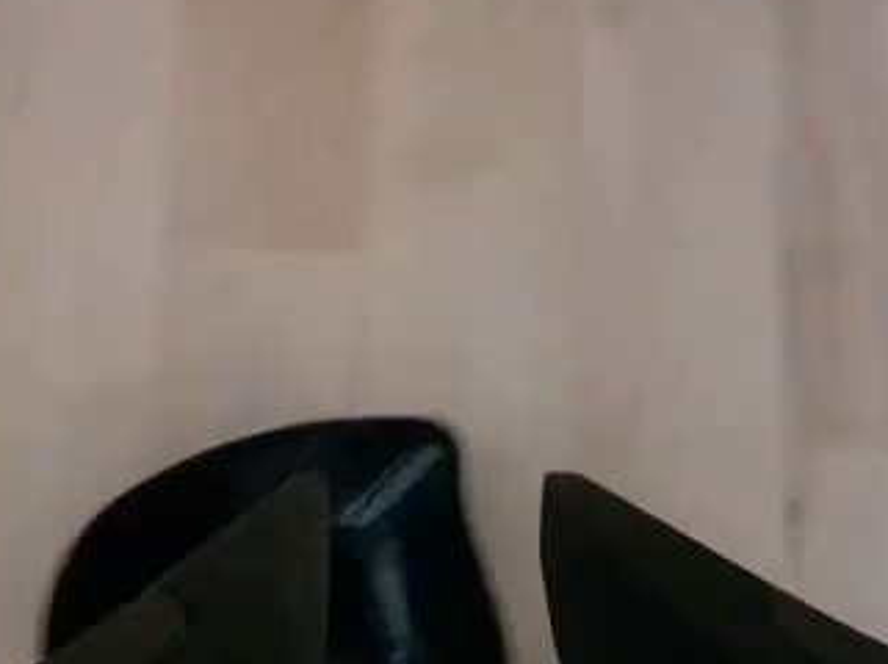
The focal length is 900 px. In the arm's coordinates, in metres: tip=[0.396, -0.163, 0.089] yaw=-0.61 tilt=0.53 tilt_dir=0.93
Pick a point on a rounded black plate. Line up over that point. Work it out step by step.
Rounded black plate: pixel (374, 612)
Where the gripper would land: (374, 517)
Error right in the image ≈ 0.000 m
Error up in the image ≈ -0.019 m
Image right, in the arm's axes = (cos(yaw), sin(yaw)) = (cos(-0.61), sin(-0.61)) = (0.820, -0.573)
Image up, in the arm's axes = (-sin(yaw), cos(yaw)) = (0.573, 0.820)
Move = error right × image right + error up × image up = 0.000 × (0.820, -0.573) + (-0.019) × (0.573, 0.820) = (-0.011, -0.016) m
Target = tip + move = (0.396, -0.163) + (-0.011, -0.016) = (0.385, -0.179) m
Length of the move = √((-0.011)² + (-0.016)²) = 0.019 m
Lined up before the move (within 0.02 m)? 0.019 < 0.02, so yes
